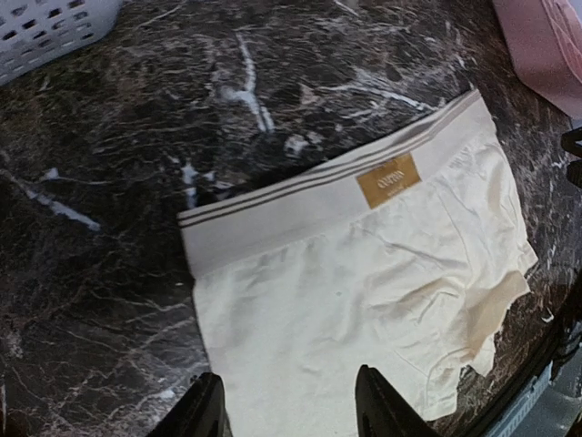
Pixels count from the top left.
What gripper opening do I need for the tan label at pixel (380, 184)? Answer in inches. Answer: It's about 0.9 in across.
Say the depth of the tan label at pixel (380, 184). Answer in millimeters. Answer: The camera is 202 mm from the tan label at pixel (380, 184).
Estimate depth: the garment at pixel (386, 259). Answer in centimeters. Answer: Looks like 20.7 cm.
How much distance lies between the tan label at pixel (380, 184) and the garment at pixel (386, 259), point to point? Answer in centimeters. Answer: Close to 5.1 cm.
